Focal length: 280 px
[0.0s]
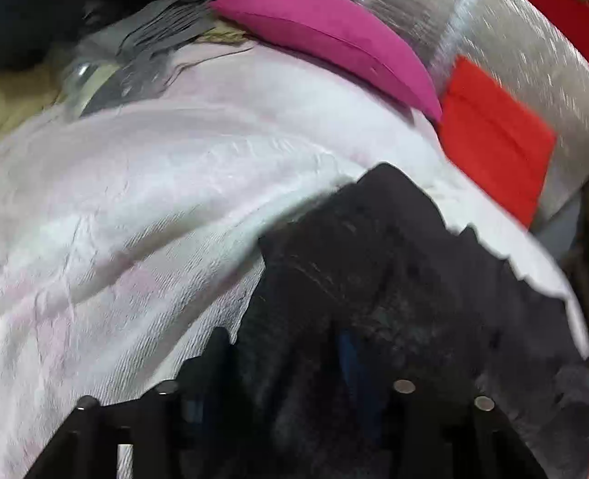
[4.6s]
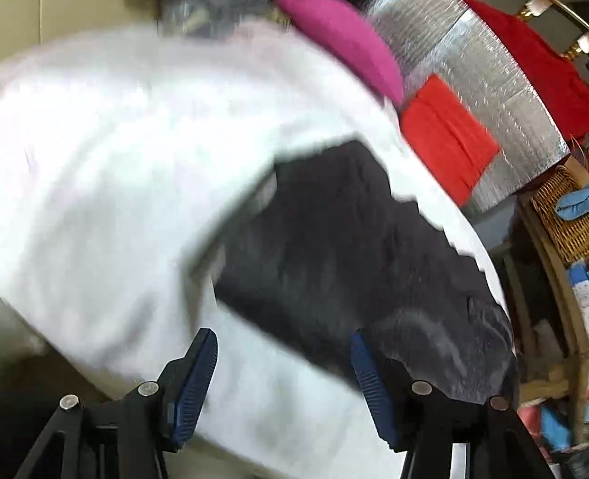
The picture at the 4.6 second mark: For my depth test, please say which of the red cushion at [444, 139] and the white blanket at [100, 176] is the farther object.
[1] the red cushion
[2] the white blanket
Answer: 1
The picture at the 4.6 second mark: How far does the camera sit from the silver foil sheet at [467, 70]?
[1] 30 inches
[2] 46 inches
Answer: 1
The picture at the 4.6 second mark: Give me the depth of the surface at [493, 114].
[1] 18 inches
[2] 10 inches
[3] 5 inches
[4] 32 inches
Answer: 4
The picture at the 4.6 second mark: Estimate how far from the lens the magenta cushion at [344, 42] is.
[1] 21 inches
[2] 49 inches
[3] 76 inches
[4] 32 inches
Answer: 1
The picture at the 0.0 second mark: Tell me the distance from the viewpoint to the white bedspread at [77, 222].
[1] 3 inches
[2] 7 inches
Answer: 2
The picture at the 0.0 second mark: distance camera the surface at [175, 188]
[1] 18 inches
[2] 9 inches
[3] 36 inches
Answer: 2
